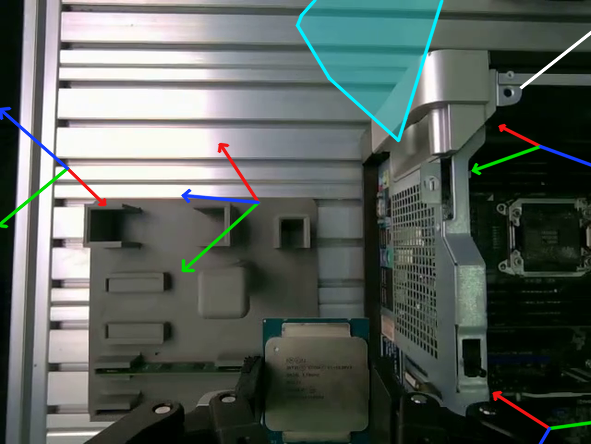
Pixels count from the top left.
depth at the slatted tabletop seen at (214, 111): 37 centimetres.
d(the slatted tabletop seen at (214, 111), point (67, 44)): 17 centimetres.
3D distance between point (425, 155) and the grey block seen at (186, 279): 24 centimetres.
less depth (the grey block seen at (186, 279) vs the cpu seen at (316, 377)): The cpu.
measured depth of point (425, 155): 23 centimetres.
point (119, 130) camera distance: 36 centimetres.
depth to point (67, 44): 37 centimetres.
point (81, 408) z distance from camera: 35 centimetres.
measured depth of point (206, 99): 37 centimetres.
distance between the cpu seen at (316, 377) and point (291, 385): 1 centimetre.
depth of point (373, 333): 34 centimetres.
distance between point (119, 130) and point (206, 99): 9 centimetres.
